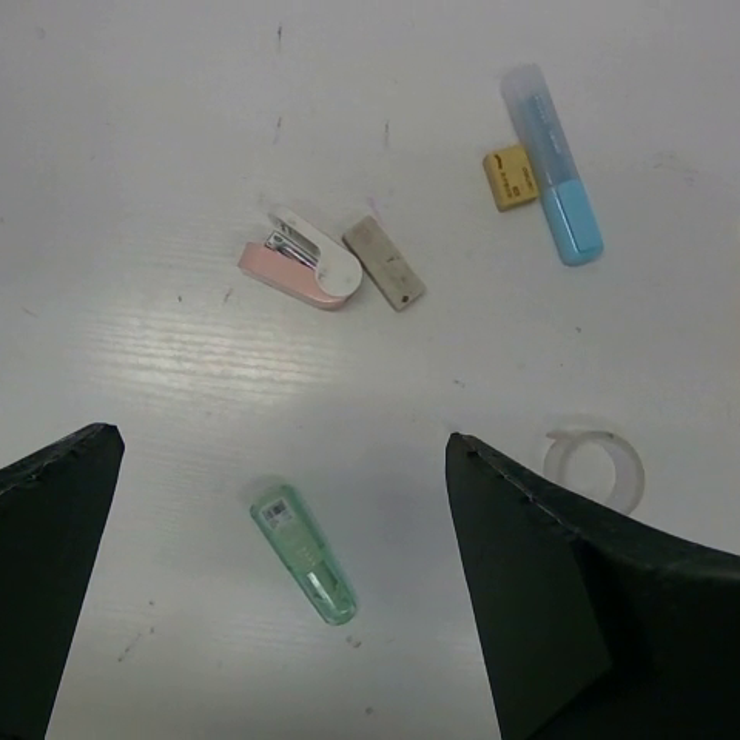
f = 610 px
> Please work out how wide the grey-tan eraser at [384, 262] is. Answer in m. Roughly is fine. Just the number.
0.02
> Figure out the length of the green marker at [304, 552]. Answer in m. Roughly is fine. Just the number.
0.09
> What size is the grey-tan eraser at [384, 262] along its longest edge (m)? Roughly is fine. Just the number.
0.05
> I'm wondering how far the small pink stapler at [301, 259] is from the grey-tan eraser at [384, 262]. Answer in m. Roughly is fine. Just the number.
0.05
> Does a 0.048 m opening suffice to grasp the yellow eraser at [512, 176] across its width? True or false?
true
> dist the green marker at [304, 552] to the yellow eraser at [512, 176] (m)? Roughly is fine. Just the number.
0.24
